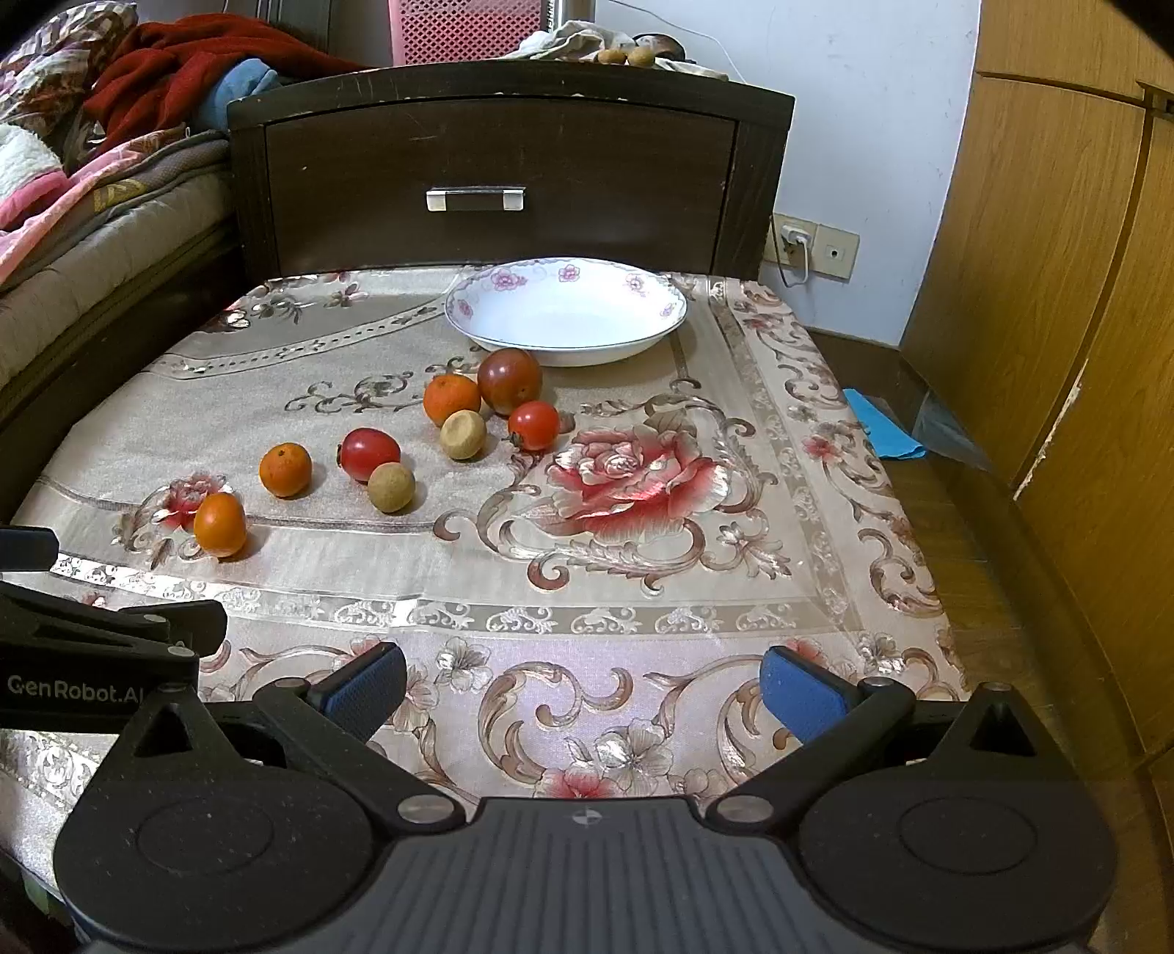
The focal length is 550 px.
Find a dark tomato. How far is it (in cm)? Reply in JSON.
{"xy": [508, 382], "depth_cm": 31.7}
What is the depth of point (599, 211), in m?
0.45
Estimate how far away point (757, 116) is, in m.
0.37
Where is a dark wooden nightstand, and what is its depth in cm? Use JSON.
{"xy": [505, 167], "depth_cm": 41.7}
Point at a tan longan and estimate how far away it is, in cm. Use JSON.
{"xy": [392, 486], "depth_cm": 26.6}
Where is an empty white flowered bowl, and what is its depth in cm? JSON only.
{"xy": [564, 309], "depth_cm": 43.5}
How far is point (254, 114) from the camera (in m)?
0.35
